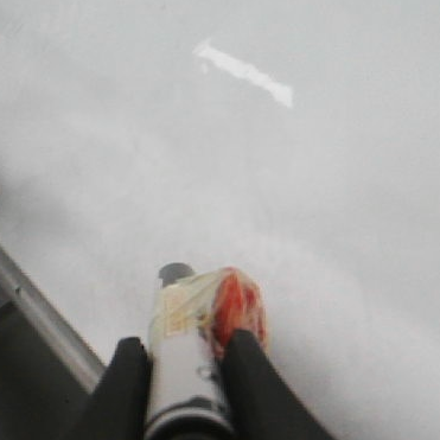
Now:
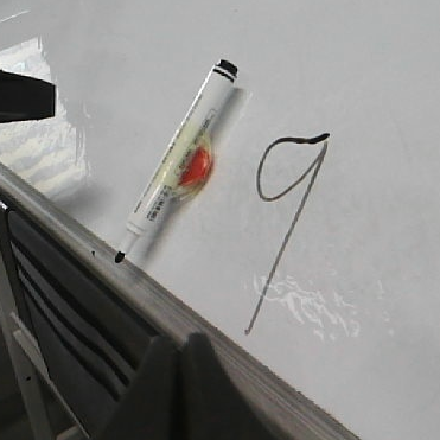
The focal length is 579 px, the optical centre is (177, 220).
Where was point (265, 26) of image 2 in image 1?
[201, 60]
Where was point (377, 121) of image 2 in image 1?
[340, 252]
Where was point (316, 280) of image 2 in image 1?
hidden
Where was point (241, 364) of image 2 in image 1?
out of view
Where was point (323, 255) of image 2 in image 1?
hidden
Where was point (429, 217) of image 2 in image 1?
[393, 391]
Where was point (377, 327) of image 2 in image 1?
out of view
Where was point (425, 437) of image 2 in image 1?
out of view
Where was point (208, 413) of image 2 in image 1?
on the gripper
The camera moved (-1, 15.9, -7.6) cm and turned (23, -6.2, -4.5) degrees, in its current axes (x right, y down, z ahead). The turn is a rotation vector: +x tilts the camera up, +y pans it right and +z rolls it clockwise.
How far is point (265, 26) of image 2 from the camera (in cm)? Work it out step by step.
In image 1: (201, 60)
Lens distortion: small
Corrected for the turn = (201, 60) rotated by (-23, 6.2, 4.5) degrees = (267, 301)
Parallax in y = 301 - 26 = 275 px
Pixels from centre = 301 - 220 = 81 px
Depth = (focal length × move down - pixels from centre × move ahead) / parallax = (579 × 15.9 - 81 × (-7.6)) / 275 = (9206.1 - (-615.6)) / 275 = 9821.7 / 275 = 35.7 cm
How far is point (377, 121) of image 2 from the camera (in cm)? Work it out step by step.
In image 1: (340, 252)
Lens distortion: small
Corrected for the turn = (340, 252) rotated by (-23, 6.2, 4.5) degrees = (422, 530)
Parallax in y = 530 - 121 = 409 px
Pixels from centre = 530 - 220 = 310 px
Depth = (focal length × move down - pixels from centre × move ahead) / parallax = (579 × 15.9 - 310 × (-7.6)) / 409 = (9206.1 - (-2356)) / 409 = 11562.1 / 409 = 28.3 cm
